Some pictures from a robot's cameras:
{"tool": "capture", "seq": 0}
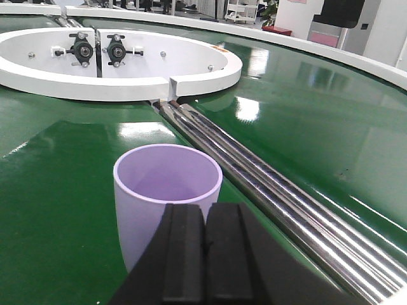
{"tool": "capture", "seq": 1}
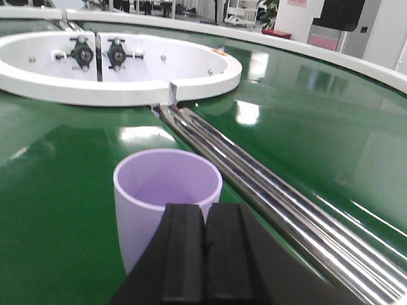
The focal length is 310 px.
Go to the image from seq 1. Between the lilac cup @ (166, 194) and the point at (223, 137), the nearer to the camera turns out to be the lilac cup @ (166, 194).
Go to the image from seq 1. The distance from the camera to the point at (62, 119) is 52.3cm.
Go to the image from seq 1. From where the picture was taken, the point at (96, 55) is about 103.6cm away.
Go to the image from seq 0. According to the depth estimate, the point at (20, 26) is 112.3cm from the camera.
